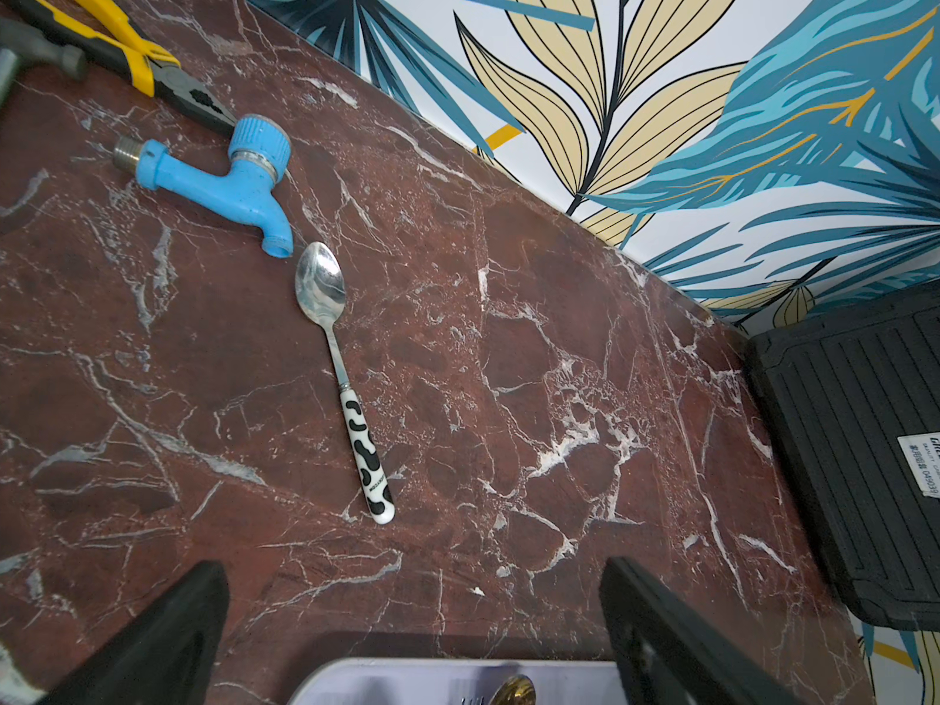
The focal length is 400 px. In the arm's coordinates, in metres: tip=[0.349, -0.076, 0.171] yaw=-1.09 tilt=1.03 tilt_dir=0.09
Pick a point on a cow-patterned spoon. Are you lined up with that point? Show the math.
Cow-patterned spoon: pixel (338, 378)
Spot straight below the gripper: (260, 564)
Offset right in the image ~ 0.034 m
Offset up in the image ~ 0.105 m
Image right, in the arm's axes = (cos(yaw), sin(yaw)) = (cos(-1.09), sin(-1.09)) = (0.462, -0.887)
Image up, in the arm's axes = (-sin(yaw), cos(yaw)) = (0.887, 0.462)
Move = offset right * image right + offset up * image up = 0.034 * (0.462, -0.887) + 0.105 * (0.887, 0.462) = (0.109, 0.018) m
Target = tip + move = (0.349, -0.076) + (0.109, 0.018) = (0.458, -0.058) m
Distance to move = sqrt(0.109**2 + 0.018**2) = 0.110 m
Lined up (within 0.02 m)? 0.110 >= 0.02, so no
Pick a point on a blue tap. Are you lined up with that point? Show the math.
Blue tap: pixel (229, 176)
Spot straight below the gripper: (260, 564)
Offset right in the image ~ -0.059 m
Offset up in the image ~ 0.213 m
Image right, in the arm's axes = (cos(yaw), sin(yaw)) = (cos(-1.09), sin(-1.09)) = (0.462, -0.887)
Image up, in the arm's axes = (-sin(yaw), cos(yaw)) = (0.887, 0.462)
Move = offset right * image right + offset up * image up = -0.059 * (0.462, -0.887) + 0.213 * (0.887, 0.462) = (0.162, 0.151) m
Target = tip + move = (0.349, -0.076) + (0.162, 0.151) = (0.511, 0.075) m
Distance to move = sqrt(0.162**2 + 0.151**2) = 0.221 m
Lined up (within 0.02 m)? 0.221 >= 0.02, so no
